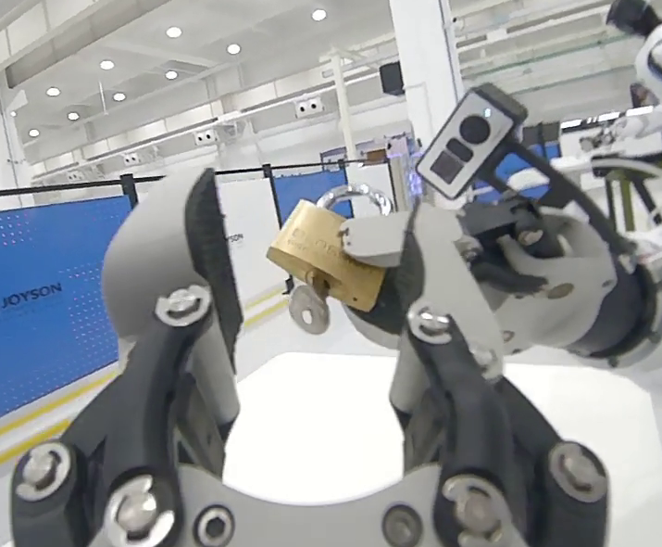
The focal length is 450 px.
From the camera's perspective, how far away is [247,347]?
2.71 m

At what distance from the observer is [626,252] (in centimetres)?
22.0

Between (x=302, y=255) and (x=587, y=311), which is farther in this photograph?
(x=587, y=311)

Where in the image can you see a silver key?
[307, 309]

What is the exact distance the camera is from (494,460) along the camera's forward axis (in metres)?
0.07

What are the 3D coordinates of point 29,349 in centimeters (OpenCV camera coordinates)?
(-141.2, 36.1, 206.0)

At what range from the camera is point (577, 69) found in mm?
6741

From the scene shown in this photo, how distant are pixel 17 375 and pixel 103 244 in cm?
75.1

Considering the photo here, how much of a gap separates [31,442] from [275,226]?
2283 mm

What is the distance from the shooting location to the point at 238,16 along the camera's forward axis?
7.94 metres

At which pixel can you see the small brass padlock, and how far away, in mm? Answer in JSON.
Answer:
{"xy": [323, 269], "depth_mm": 173}

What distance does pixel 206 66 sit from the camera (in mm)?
8542

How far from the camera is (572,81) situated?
681.0 centimetres

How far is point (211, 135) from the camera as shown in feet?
27.86

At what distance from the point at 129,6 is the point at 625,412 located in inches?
403.07

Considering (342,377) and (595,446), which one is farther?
(342,377)

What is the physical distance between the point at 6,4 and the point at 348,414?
11.58 metres

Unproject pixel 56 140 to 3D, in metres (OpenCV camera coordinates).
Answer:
(-6.320, -3.009, 9.603)

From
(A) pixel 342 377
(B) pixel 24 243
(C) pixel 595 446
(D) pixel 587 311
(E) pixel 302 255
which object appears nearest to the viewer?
(E) pixel 302 255

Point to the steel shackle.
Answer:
(355, 198)
